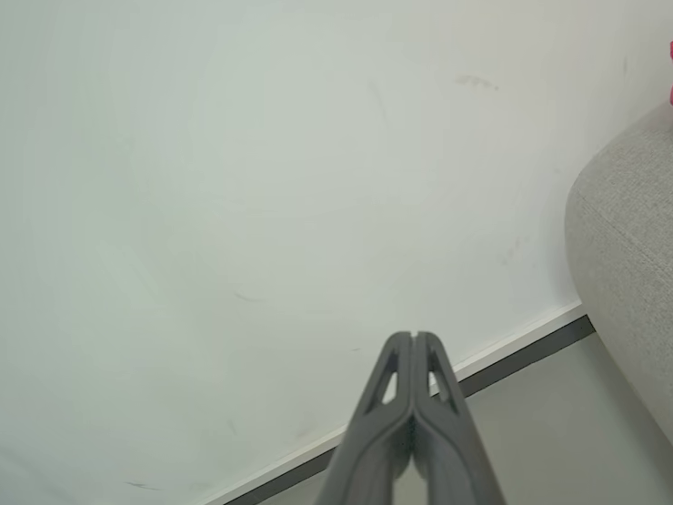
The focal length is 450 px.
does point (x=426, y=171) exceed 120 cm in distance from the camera No
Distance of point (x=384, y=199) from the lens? 60.1 cm
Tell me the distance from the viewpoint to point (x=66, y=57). 57.7 cm
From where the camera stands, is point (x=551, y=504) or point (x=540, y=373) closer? Point (x=551, y=504)
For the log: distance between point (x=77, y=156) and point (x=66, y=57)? 11.1 cm
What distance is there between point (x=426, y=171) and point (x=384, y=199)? 6.7 cm
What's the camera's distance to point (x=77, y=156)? 62.5 cm
